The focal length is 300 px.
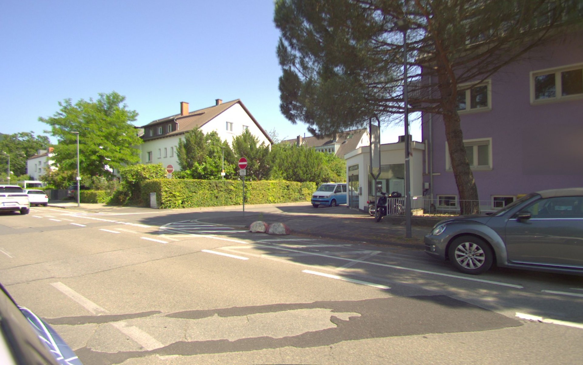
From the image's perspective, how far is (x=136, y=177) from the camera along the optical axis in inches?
850

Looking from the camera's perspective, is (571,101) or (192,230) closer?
(192,230)

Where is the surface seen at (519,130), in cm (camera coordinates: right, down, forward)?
(1033, -218, 1345)

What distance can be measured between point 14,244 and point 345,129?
10730 mm

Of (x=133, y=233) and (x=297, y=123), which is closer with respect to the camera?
(x=133, y=233)

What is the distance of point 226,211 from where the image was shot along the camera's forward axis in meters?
22.9

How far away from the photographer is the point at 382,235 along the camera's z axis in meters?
8.98

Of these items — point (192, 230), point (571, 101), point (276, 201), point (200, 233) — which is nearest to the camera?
point (200, 233)

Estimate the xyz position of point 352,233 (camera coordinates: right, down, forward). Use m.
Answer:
(2.09, 1.60, 9.62)

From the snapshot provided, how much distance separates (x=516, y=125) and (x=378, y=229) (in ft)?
29.4

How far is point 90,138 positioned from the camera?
1149 inches

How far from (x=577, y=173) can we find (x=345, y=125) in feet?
33.2

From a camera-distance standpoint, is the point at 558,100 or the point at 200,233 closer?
the point at 200,233

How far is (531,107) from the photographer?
1320 cm

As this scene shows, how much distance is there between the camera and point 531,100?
1322 cm

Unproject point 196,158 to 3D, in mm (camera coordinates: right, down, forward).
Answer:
(-7048, -1739, 23537)

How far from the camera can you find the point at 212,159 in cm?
2489

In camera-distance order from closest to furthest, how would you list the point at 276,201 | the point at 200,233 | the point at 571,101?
1. the point at 200,233
2. the point at 571,101
3. the point at 276,201

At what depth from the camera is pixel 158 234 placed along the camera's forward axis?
1029 cm

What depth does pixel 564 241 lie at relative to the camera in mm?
4506

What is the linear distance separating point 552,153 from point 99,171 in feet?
112

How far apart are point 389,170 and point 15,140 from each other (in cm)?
9011

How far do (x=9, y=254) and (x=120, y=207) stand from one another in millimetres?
18604
